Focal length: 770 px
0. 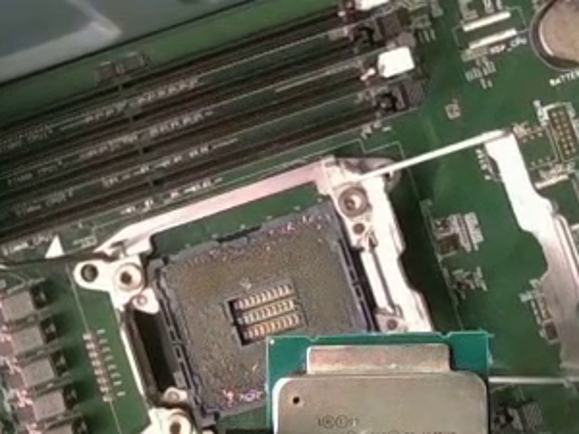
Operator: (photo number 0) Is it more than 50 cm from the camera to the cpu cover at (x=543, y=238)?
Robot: No.
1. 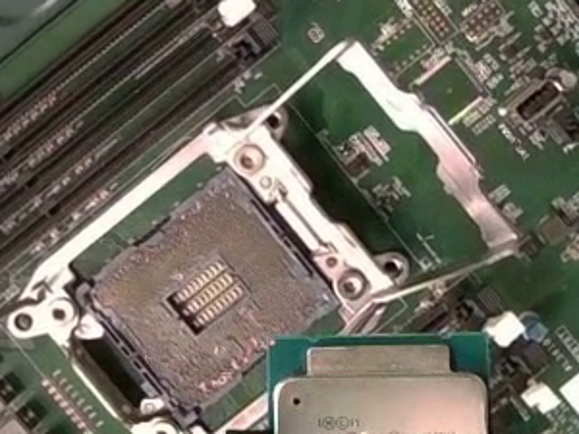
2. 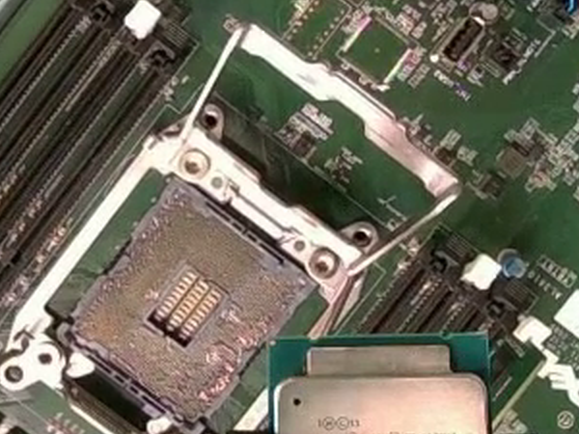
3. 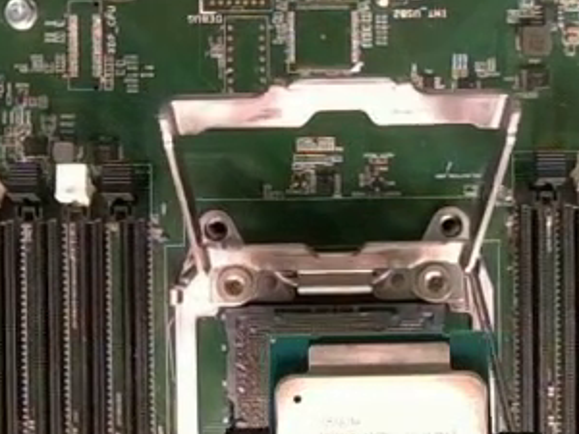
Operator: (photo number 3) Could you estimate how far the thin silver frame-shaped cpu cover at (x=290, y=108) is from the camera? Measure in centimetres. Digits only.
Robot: 18.0
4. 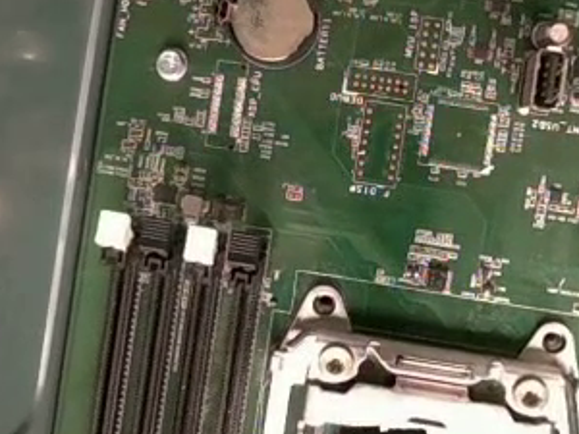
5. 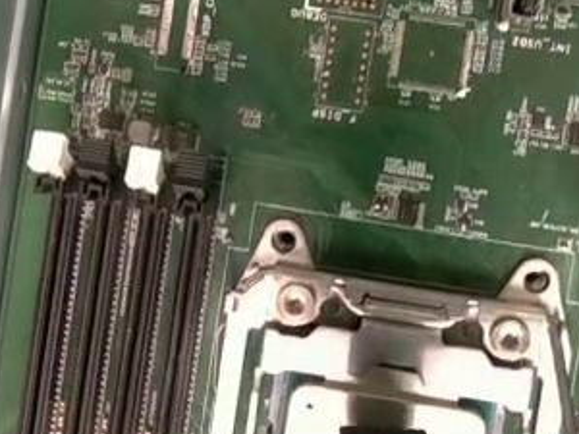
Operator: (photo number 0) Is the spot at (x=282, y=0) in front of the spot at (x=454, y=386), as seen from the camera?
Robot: No.
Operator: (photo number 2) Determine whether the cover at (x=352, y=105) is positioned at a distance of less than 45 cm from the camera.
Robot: Yes.
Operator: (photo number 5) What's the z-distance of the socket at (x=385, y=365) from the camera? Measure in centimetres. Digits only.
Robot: 16.6
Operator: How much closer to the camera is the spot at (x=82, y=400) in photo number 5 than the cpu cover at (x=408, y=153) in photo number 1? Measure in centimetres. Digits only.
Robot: 4.2
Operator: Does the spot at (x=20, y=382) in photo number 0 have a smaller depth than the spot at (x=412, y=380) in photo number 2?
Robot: No.
